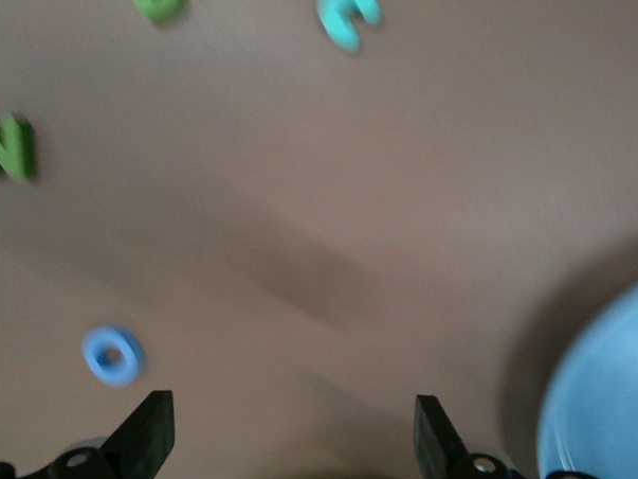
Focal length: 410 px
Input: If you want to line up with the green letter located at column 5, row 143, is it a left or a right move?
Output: left
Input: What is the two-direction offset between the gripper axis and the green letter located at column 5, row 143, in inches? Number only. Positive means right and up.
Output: -6.2, 4.7
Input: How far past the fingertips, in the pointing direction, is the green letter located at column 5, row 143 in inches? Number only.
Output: 2.5
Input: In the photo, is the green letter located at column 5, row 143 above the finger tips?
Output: yes
